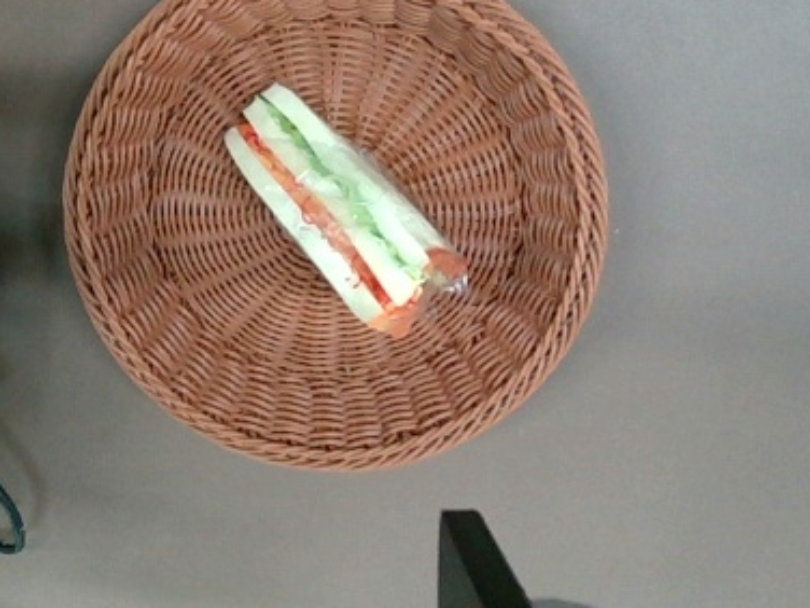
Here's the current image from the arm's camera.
How far must the arm move sideways so the gripper is aligned with the plastic-wrapped sandwich (inches)? -> right: 1.3 in
How far must the arm move sideways so the gripper is aligned with the basket at (421, 65) (inches)? -> right: 2.9 in
How far back from the lens is the plastic-wrapped sandwich (inches)? -> 15.8 in
Determine if the end effector, advanced 30 in along its pointing direction, would still be short of the basket at (421, 65). (Y/N) -> N
